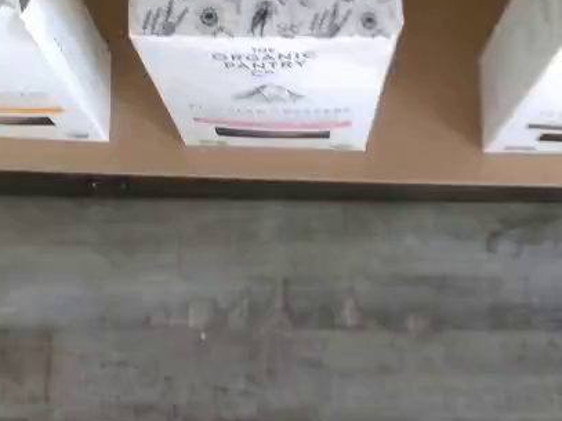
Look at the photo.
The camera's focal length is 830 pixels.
Prompt: Determine the additional camera distance of the surface at (272, 384) over the pink box located at (264, 43). In m, please. Round it. Answer in JSON.
Response: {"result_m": 0.21}

Prompt: Determine the additional camera distance of the surface at (240, 148) over the surface at (384, 53). In m, please. Round it. Answer in JSON.
Response: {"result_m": 0.16}

Prompt: Tell me the distance between the camera and the surface at (500, 314). In m, please. Round it. Answer in JSON.
Response: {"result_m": 0.60}

Prompt: Estimate how far the surface at (500, 314) lies from the pink box located at (264, 43) in the physical scene. In m, please. Round it. Answer in JSON.
Response: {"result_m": 0.31}

